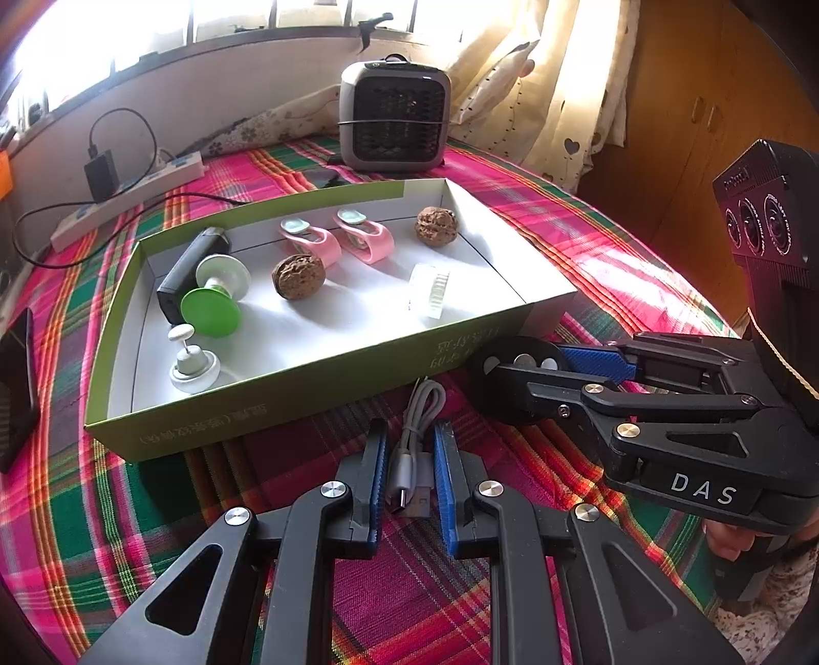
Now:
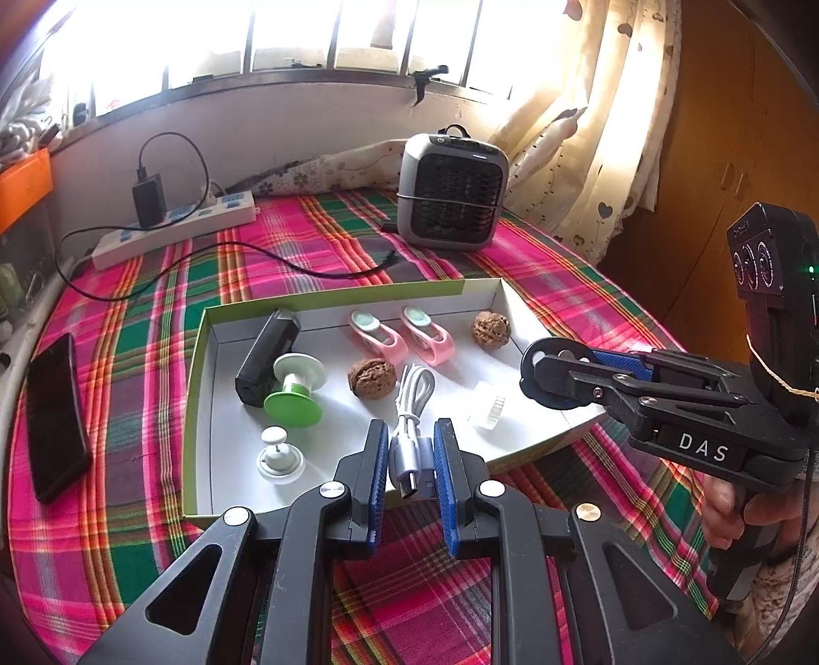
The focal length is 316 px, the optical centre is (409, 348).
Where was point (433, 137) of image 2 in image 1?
[369, 63]
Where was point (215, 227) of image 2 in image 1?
[165, 189]
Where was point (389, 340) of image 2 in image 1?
[318, 239]
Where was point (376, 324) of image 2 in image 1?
[306, 225]
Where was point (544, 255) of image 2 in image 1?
[502, 175]
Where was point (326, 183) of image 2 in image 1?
[274, 134]
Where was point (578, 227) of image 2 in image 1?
[546, 164]
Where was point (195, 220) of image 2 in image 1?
[145, 184]
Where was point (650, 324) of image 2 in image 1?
[625, 236]
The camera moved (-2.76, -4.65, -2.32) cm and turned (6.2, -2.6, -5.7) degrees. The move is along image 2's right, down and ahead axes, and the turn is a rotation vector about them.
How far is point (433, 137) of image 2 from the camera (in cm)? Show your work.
Same point in image 1: (369, 63)
Lens distortion: too large to triangulate
Depth by eye ≈ 27.3 cm
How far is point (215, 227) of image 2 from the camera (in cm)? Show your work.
Same point in image 1: (165, 189)
Lens distortion: too large to triangulate
Depth by eye ≈ 33.5 cm
